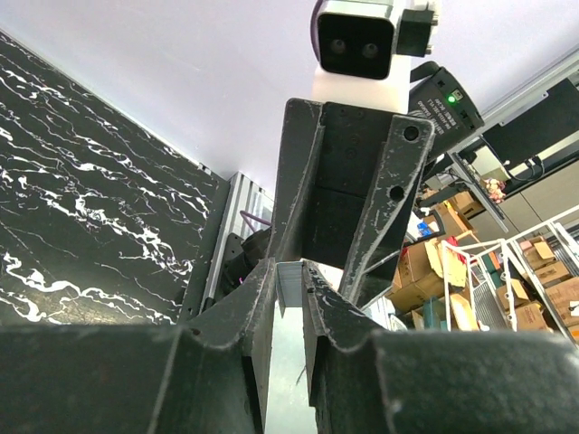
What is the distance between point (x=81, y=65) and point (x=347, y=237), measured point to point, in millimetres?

Approximately 721 mm.

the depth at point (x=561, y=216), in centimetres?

Around 294.0 cm.

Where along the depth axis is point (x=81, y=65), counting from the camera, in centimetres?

The camera is 68.9 cm from point (x=81, y=65).

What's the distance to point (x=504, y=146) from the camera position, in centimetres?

Estimated at 84.0 cm.

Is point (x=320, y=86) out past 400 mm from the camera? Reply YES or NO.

NO

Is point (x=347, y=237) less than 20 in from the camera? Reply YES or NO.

YES

